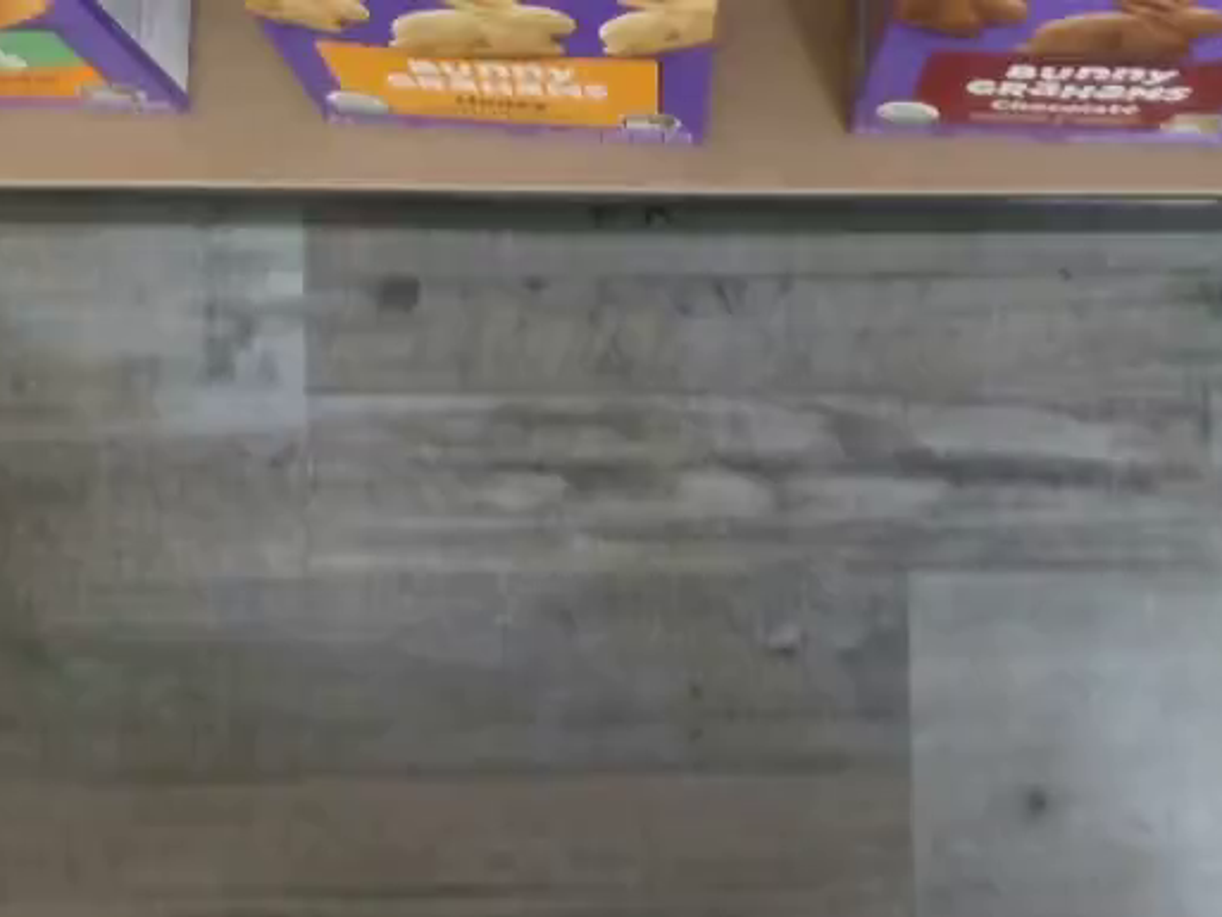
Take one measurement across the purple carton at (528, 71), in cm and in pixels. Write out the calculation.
True span ≈ 13.4 cm
Edge pixels: (296, 71), (708, 71)
Span in pixels = 708 - 296 = 412 px
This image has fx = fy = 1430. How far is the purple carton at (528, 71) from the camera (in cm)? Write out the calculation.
Depth = focal length · true span / span in pixels = 1430 · 13.4 / 412 = 46.5 cm
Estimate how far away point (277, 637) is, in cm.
58.6
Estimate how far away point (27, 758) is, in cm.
58.3
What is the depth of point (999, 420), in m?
0.59
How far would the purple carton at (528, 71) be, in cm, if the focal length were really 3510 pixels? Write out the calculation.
Depth = focal length · true span / span in pixels = 3510 · 13.4 / 412 = 114.2 cm
